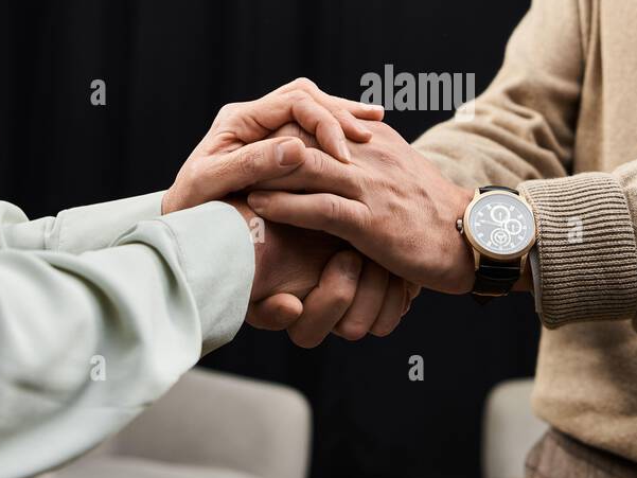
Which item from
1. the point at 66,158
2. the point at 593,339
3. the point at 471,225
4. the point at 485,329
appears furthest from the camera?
the point at 485,329

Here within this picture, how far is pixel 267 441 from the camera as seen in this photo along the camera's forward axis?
10.6ft

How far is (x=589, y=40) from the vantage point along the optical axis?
4.62 feet

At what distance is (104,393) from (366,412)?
11.8 feet

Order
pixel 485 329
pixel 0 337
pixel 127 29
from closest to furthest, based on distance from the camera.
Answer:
pixel 0 337
pixel 127 29
pixel 485 329

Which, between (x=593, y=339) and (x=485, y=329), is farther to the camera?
(x=485, y=329)

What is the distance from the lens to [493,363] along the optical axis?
14.1 feet

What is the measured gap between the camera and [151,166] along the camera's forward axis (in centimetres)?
298

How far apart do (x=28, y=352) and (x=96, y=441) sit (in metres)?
0.08

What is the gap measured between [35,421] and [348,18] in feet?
10.7

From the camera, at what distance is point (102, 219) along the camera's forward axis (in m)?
1.13

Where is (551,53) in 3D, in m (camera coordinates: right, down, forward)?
(0.30, -0.24, 1.43)

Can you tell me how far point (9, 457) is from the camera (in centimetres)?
75

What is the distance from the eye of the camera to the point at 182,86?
3.52m

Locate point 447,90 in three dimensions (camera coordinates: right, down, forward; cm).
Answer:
(42, -49, 368)

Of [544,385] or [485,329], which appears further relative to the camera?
[485,329]

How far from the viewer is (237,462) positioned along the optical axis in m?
3.28

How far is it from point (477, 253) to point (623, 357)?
0.29 metres

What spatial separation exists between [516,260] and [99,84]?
2557 millimetres

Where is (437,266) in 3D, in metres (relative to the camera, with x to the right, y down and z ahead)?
(0.12, 0.03, 1.16)

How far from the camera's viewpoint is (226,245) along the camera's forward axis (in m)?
0.91

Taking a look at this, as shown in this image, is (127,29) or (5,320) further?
(127,29)

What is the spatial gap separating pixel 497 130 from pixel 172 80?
2286 mm
